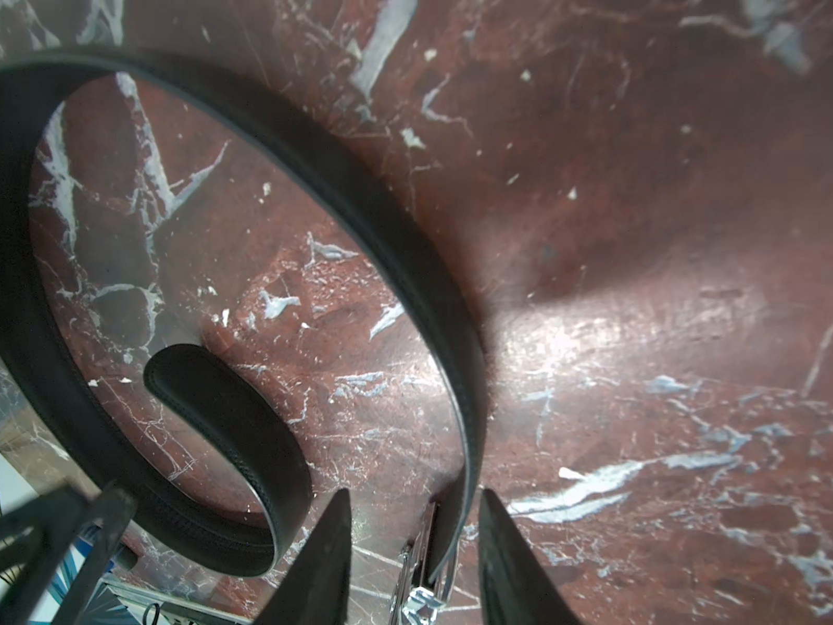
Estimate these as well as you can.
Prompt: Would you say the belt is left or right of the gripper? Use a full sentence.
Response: For alignment with the belt, the direction of travel is left.

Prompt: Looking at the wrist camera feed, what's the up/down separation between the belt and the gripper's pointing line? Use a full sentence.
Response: In the tool frame, the belt's up/down displacement from the approach line is 92 millimetres up.

